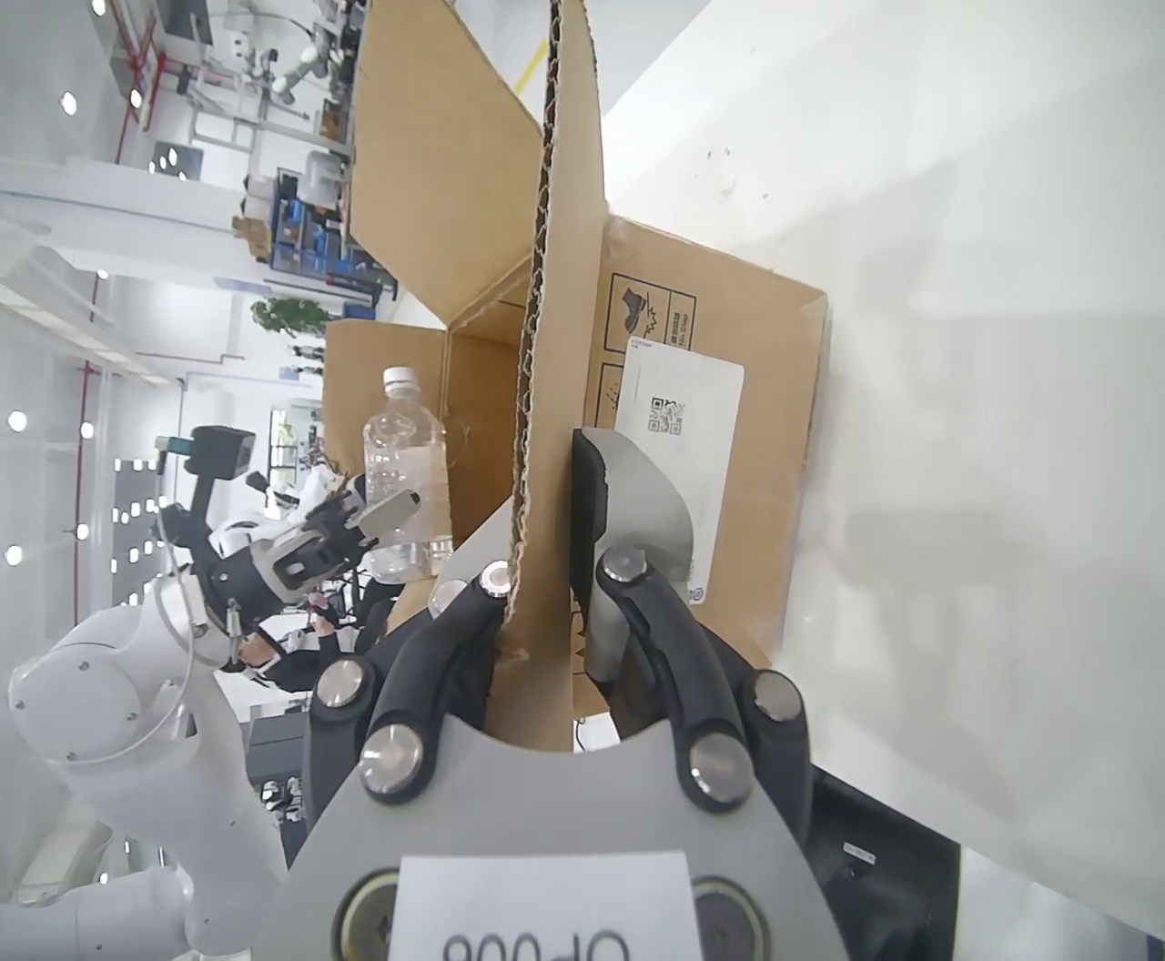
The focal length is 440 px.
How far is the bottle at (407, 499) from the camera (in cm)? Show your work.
Real span ≈ 17.7 cm
Edge pixels: (405, 366), (409, 580)
Apparent span = √((409 − 405)² + (580 − 366)²) = 214 px
Distance = focal length × real span / apparent span = 440 × 17.7 / 214 = 36.4 cm
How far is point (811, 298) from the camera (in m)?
0.235
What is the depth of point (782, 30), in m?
0.284
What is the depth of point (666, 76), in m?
0.398
